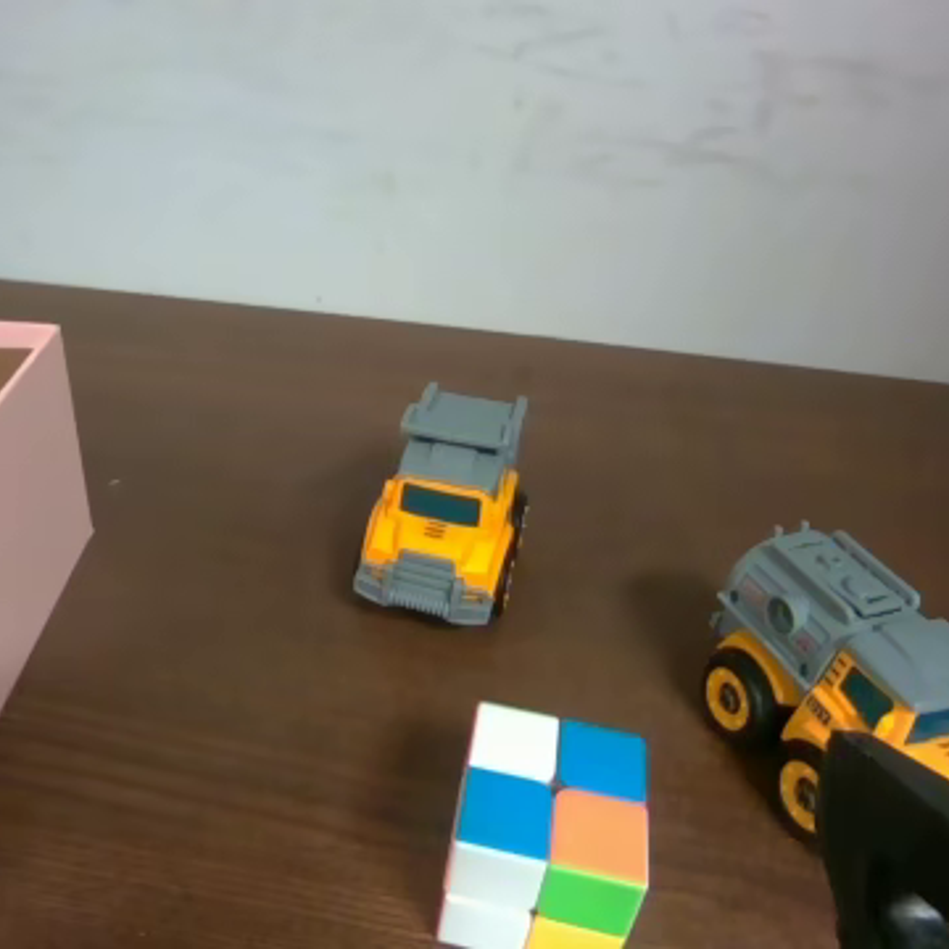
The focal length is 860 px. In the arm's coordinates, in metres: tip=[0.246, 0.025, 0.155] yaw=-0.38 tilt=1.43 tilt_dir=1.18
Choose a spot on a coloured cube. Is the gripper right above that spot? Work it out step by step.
Coloured cube: at (544, 884)
Where the gripper would land: below the picture
Error right in the picture ≈ 0.055 m
Error up in the picture ≈ 0.068 m
Picture right, in the arm's axes = (cos(yaw), sin(yaw)) = (cos(-0.38), sin(-0.38)) = (0.929, -0.371)
Picture up, in the arm's axes = (-sin(yaw), cos(yaw)) = (0.371, 0.929)
Move = error right · picture right + error up · picture up = 0.055 · (0.929, -0.371) + 0.068 · (0.371, 0.929) = (0.076, 0.043) m
New position = tip + move = (0.246, 0.025) + (0.076, 0.043) = (0.322, 0.068) m
Length of the move = √(0.076² + 0.043²) = 0.087 m
Lined up (within 0.02 m)? 0.087 ≥ 0.02, so no
